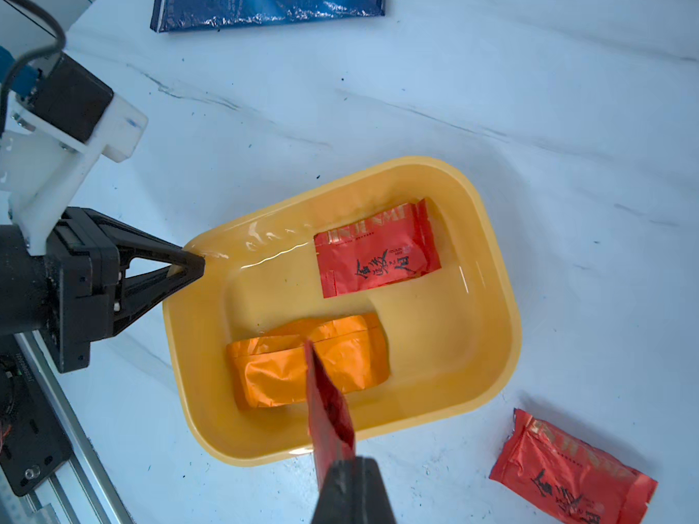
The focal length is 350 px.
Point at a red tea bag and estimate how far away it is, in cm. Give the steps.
Pixel: (567, 476)
Endpoints: (553, 515), (590, 446)
Size in the image = sqrt((590 - 553)^2 + (515 - 446)^2) = 78 px
Physical size ≈ 5.3 cm
Depth = focal length * physical size / size in the image = 350 * 5.3 / 78 = 23.8 cm
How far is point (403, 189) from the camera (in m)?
0.268
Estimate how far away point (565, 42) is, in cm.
29.1
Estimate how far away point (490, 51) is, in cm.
30.1
